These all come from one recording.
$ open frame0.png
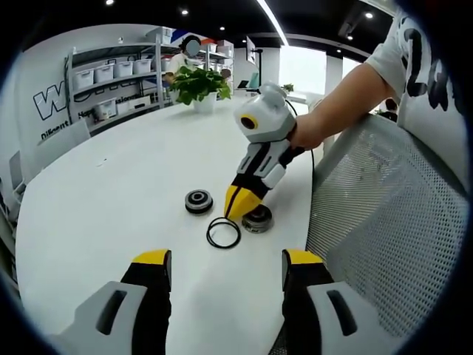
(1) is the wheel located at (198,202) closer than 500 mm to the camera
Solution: yes
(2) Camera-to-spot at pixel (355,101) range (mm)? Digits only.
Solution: 189
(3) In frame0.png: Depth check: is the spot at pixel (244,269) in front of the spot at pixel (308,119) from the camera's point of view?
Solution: yes
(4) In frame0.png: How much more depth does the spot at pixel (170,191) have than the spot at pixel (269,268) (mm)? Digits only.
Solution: 114
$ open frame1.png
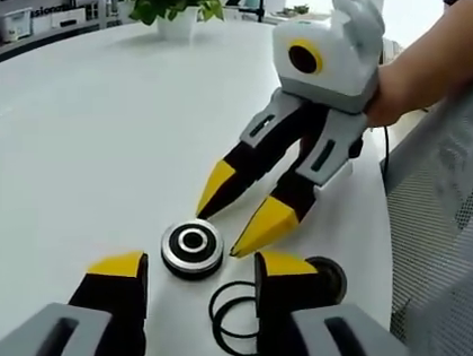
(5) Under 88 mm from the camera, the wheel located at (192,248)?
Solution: no
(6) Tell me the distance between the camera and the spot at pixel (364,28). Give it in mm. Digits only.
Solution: 119
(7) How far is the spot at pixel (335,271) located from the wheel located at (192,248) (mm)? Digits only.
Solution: 100
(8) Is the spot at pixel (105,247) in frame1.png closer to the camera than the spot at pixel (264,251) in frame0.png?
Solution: yes
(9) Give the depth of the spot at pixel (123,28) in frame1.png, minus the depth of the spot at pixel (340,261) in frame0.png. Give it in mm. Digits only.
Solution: 725
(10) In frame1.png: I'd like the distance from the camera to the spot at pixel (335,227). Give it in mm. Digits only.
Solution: 205
